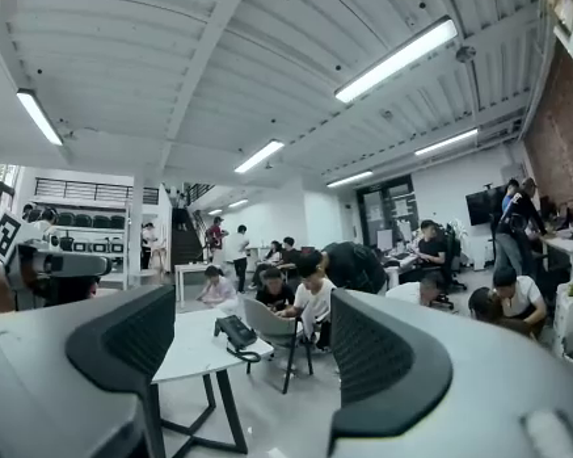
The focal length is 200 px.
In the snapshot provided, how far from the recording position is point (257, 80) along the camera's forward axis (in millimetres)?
1756

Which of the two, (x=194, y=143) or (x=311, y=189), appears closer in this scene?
(x=194, y=143)

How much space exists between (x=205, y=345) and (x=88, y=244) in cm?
340.6

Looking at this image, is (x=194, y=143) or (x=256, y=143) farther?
(x=256, y=143)

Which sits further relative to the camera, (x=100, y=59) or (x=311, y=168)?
(x=311, y=168)

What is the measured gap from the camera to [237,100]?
2027 mm

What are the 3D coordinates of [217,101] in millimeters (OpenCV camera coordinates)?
(-806, -1533, 1978)

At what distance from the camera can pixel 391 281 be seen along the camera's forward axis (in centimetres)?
256.0

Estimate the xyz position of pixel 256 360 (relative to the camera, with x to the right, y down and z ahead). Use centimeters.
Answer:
(-11.0, 57.3, 80.3)

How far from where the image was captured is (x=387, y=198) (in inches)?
203.19

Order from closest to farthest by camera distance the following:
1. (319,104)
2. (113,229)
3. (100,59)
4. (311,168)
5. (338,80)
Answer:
(100,59), (338,80), (319,104), (113,229), (311,168)

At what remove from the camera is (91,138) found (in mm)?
2024

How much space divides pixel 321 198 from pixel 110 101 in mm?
4792

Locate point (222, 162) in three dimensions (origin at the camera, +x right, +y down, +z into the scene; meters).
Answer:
(-1.338, -1.400, 3.850)

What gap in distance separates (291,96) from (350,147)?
6.933ft

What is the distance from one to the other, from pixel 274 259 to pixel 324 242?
129.9 cm

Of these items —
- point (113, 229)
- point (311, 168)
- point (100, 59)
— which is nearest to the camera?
point (100, 59)

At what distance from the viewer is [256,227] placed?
552.7cm

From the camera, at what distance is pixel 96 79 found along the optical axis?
1.09 metres

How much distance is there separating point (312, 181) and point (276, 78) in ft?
11.11

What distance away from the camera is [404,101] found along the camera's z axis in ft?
7.73

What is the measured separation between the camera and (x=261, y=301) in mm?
2268

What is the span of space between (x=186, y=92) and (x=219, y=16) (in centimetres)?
90.0
